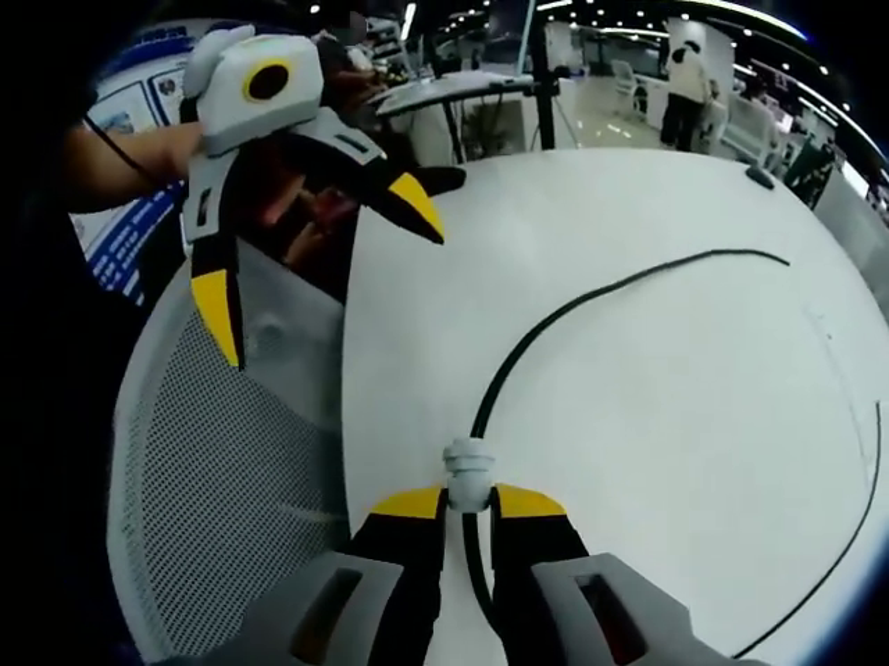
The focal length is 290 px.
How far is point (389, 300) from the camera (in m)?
0.292
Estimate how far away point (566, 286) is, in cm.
26.0
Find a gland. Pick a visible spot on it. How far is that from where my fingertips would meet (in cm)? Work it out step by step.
Where the fingertips would meet: pixel (466, 478), depth ~ 12.5 cm
Gland: pixel (468, 473), depth ~ 11.4 cm
Ahead = object depth - fingertip depth = 11.4 - 12.5 = -1.1 cm
Right of the fingertips ~ 0.1 cm
Down from the fingertips ~ -0.8 cm
Distance = sqrt(ahead**2 + right**2 + down**2) = sqrt((-1.1)**2 + 0.1**2 + (-0.8)**2) = 1.4 cm
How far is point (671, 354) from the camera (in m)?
0.202
